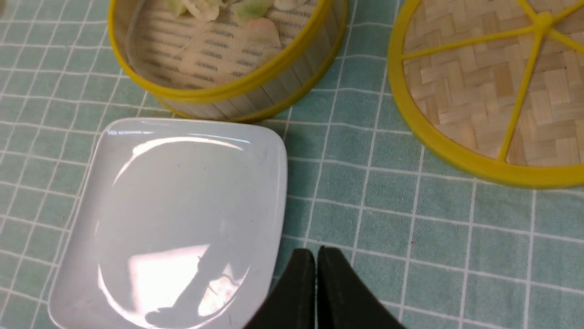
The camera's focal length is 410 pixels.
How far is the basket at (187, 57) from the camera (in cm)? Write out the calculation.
Physical size: about 22.8 cm
Opposite edges: (118, 61), (332, 61)
Size in pixels = 332 - 118 = 214 px
Distance = focal length * physical size / size in pixels = 410 * 22.8 / 214 = 43.7 cm
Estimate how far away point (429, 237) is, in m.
0.367
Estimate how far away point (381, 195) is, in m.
0.391
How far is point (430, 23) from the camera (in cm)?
40.6
